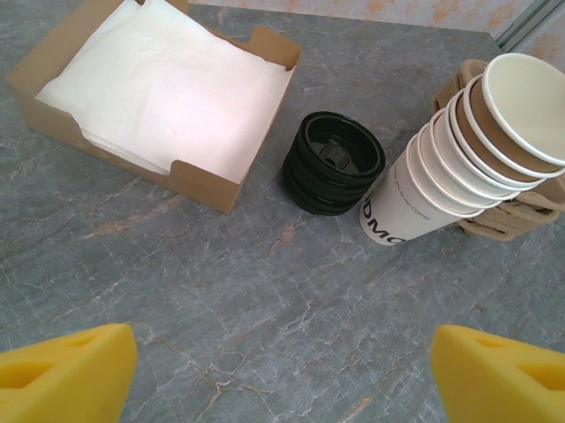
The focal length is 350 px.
Sideways bump of the cup with the gripper: trailing edge is right or left, camera view?
(A) right (B) left
(B) left
From the camera's view, which side of the gripper is the cup not on, left or right?
(A) left (B) right
(A) left
